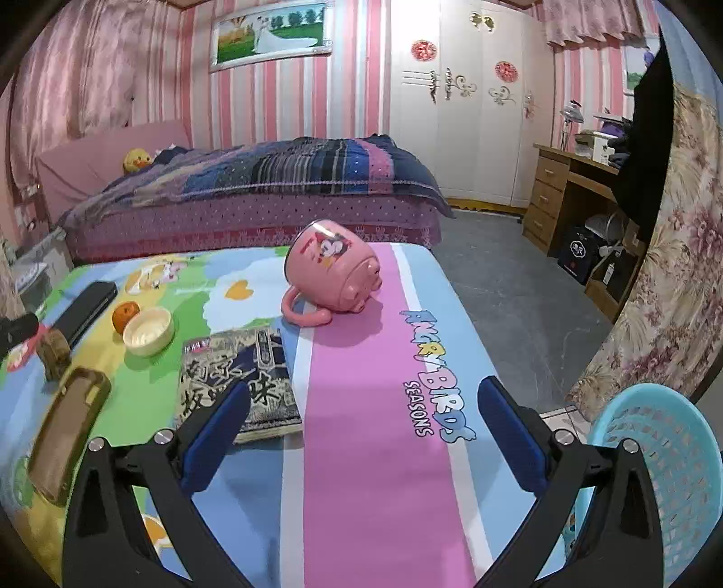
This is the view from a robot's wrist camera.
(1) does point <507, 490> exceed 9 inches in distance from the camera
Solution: No.
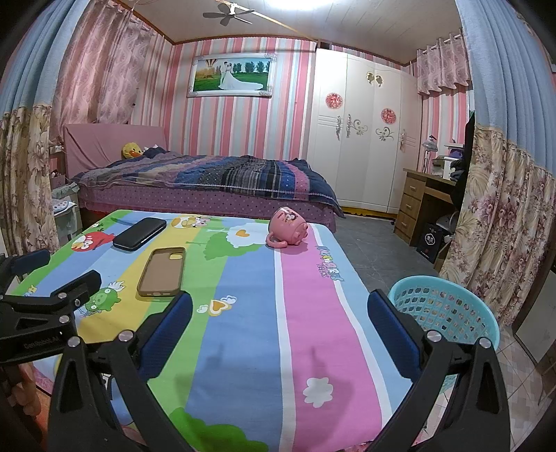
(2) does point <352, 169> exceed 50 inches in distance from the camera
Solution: Yes.
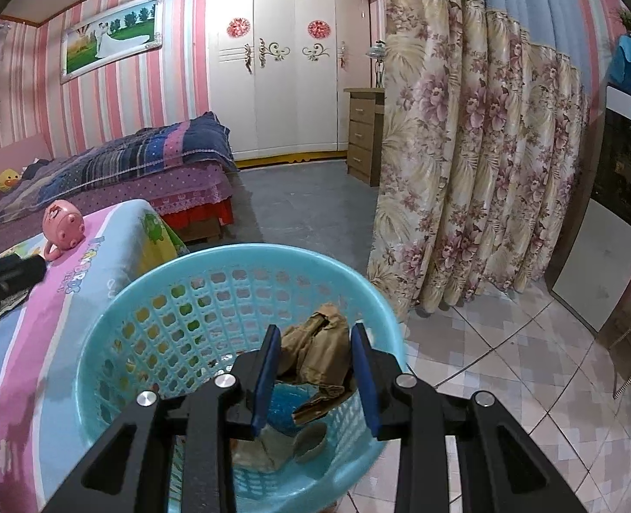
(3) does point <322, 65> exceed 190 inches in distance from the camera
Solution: No.
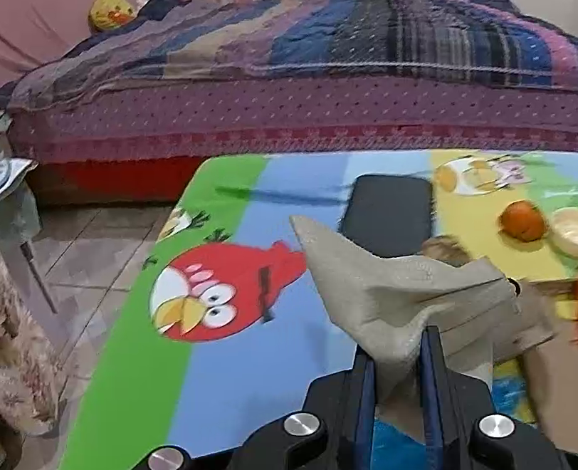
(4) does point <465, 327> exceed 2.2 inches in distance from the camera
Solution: Yes.
